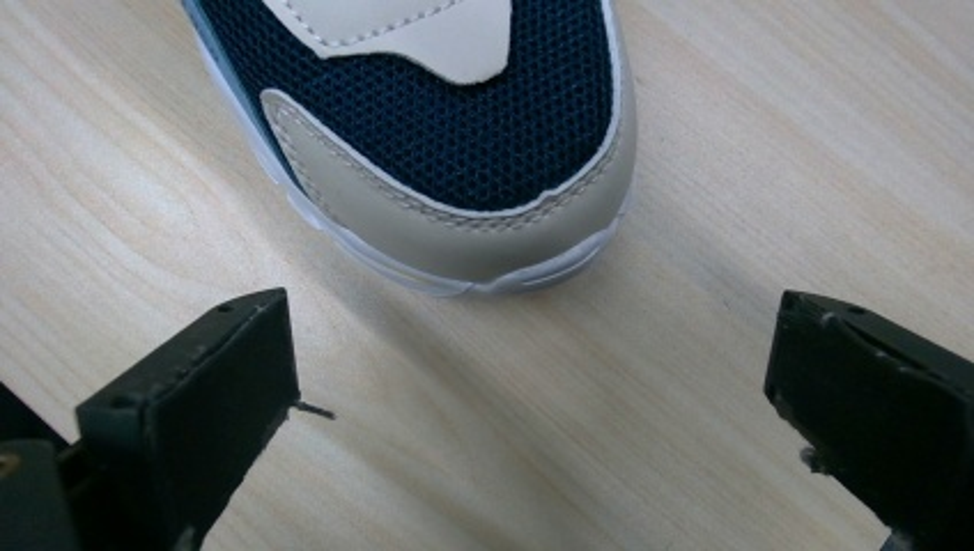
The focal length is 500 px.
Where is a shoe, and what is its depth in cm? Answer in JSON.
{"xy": [437, 111], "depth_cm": 8.9}
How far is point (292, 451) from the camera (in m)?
0.130
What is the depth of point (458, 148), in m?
0.087
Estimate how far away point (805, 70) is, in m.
0.140
